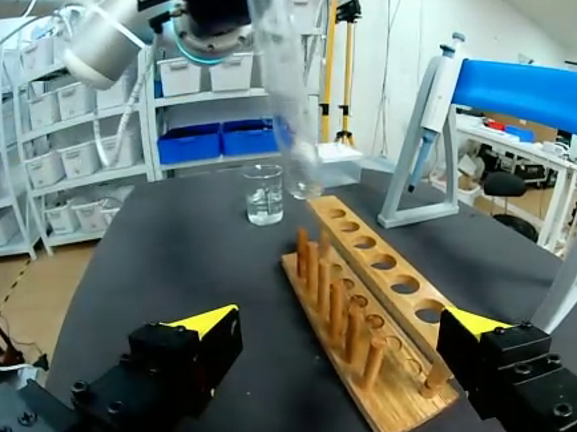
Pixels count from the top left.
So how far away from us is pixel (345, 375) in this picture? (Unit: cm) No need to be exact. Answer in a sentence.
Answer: I'd say 19 cm.
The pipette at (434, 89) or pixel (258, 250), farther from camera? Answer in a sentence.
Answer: I'd go with pixel (258, 250).
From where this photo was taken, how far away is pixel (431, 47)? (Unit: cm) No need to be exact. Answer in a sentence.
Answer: Pixel (431, 47) sits about 229 cm away.
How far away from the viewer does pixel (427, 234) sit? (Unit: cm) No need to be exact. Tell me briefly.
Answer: Maybe 40 cm.
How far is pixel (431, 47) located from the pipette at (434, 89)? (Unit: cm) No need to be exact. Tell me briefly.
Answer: Estimated: 288 cm.
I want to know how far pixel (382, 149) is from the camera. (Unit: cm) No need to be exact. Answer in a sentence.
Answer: It's roughly 267 cm from the lens.
